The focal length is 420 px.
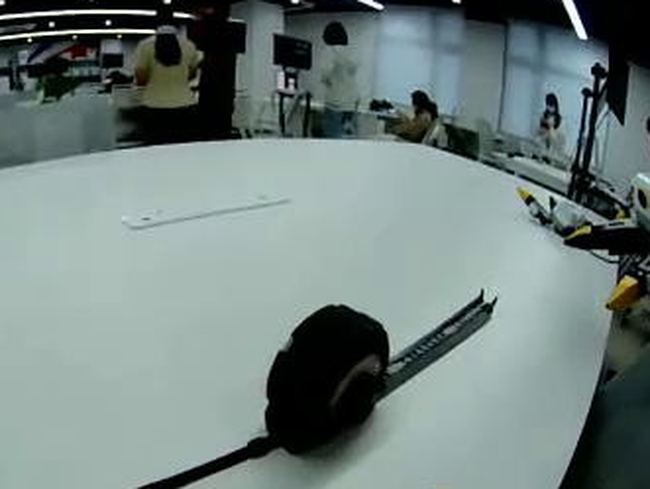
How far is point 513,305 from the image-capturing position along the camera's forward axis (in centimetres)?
51.0

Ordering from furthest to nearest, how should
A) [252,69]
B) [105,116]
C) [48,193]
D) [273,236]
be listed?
[252,69] > [105,116] > [48,193] > [273,236]

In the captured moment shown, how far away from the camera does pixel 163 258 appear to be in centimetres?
46.7

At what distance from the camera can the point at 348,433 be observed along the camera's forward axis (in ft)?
0.884

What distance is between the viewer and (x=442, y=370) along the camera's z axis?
357 millimetres

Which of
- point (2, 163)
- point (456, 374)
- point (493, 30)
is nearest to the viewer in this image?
point (456, 374)

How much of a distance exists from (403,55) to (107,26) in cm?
507.3

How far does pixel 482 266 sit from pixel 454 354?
0.269m

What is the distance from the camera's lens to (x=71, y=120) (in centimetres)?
100.9

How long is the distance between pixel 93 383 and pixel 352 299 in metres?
0.276

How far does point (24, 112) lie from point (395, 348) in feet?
3.740

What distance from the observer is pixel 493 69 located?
581.8 centimetres

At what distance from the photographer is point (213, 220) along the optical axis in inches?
23.68

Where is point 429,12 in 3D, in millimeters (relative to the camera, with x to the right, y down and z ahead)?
(2071, -3914, 6258)

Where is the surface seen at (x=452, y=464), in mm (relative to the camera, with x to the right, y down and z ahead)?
(100, 145, 256)

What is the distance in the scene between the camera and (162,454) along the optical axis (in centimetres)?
21.7

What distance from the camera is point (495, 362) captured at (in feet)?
1.257

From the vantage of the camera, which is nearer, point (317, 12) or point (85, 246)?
point (85, 246)

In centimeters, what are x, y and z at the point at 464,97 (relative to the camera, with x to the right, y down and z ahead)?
(239.9, -237.0, 626.3)

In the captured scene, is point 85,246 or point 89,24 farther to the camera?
point 89,24

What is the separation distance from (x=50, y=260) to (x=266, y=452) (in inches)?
14.19

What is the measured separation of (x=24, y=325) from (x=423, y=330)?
38.7cm

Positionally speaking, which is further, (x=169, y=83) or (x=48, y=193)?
(x=169, y=83)
